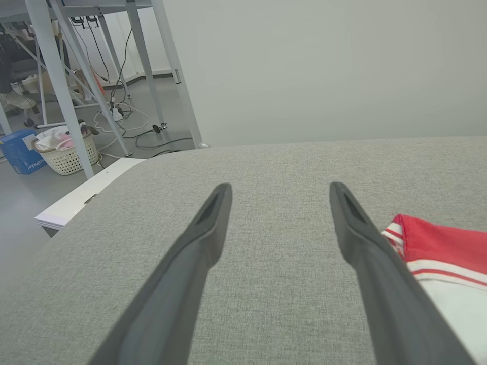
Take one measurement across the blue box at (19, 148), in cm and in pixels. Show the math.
Physical span ≈ 23.3 cm
Opposite edges: (13, 133), (30, 173)
Span in pixels = √((30 - 13)² + (173 - 133)²) = 43 px
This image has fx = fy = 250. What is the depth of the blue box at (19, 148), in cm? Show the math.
Distance = focal length × physical span / span in pixels = 250 × 23.3 / 43 = 135.5 cm
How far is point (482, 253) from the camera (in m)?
0.20
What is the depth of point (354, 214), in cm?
9.3
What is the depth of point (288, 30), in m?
0.54
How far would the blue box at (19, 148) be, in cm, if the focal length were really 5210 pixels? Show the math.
Distance = focal length × physical span / span in pixels = 5210 × 23.3 / 43 = 2823.1 cm
